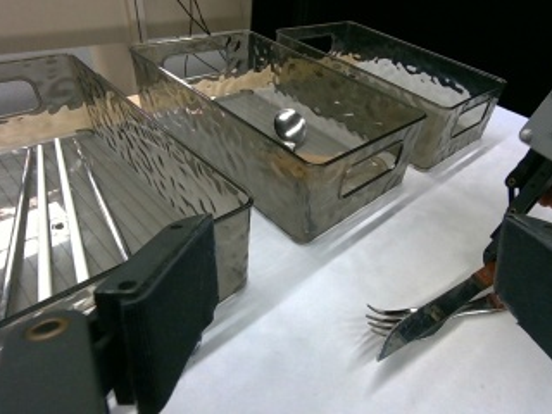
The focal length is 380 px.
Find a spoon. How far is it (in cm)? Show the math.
Position in the image: (290, 126)
Opposite edges: (275, 129), (306, 129)
Apparent size = 306 − 275 = 31 px
True size ≈ 3.3 cm
Depth = focal length × true size / apparent size = 380 × 3.3 / 31 = 40.5 cm
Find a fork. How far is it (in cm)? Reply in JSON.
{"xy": [387, 318], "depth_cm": 25.6}
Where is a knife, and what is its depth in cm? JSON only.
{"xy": [418, 326], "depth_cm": 23.7}
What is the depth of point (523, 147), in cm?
49.0
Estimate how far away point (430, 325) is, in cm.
24.0
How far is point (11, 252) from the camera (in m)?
0.247
